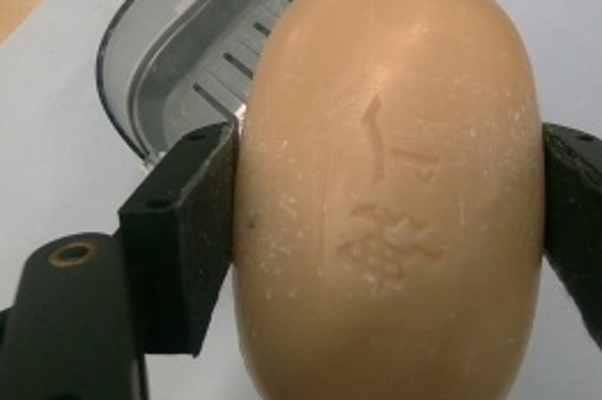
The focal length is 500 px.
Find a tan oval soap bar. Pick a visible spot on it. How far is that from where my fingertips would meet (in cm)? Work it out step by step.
Where the fingertips would meet: at (376, 148), depth ≈ 10.8 cm
Tan oval soap bar: at (389, 180), depth ≈ 8.2 cm
Forward = object depth − fingertip depth = 8.2 − 10.8 = -2.6 cm
Right of the fingertips ≈ 0.1 cm
Down from the fingertips ≈ 0.6 cm
Distance = √(forward² + right² + down²) = √((-2.6)² + 0.1² + 0.6²) = 2.7 cm
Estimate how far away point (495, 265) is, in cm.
8.5
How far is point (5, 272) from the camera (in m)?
0.202
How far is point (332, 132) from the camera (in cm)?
8.5
